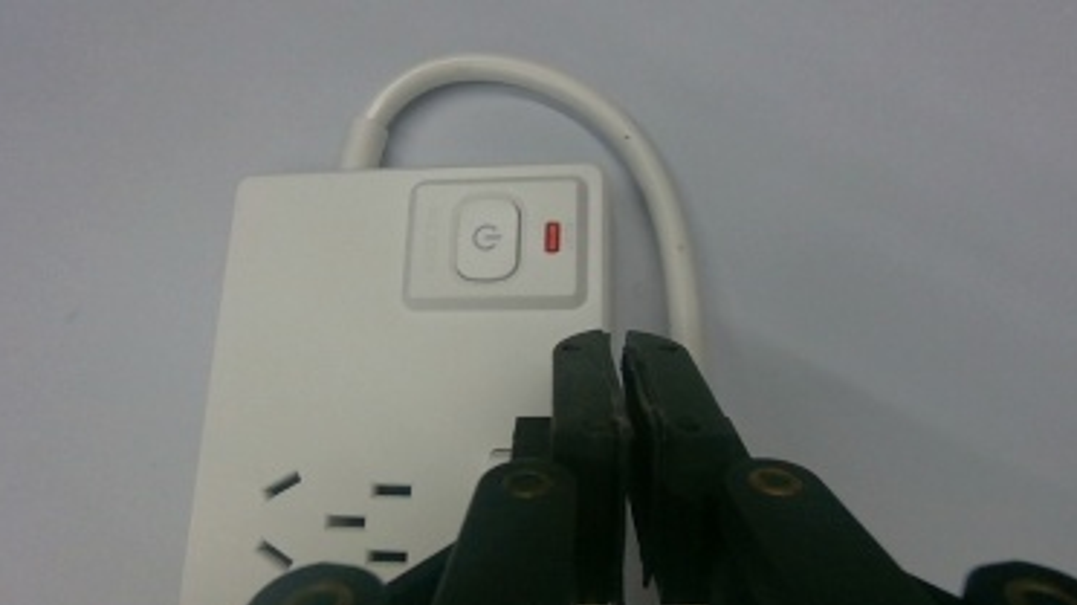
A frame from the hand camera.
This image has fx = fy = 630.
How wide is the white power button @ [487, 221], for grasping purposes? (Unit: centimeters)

1.4

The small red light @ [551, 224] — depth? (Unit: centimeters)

13.3

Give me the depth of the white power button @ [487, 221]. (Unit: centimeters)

13.4

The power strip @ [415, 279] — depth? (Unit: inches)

5.2

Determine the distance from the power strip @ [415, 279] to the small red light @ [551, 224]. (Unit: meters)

0.031

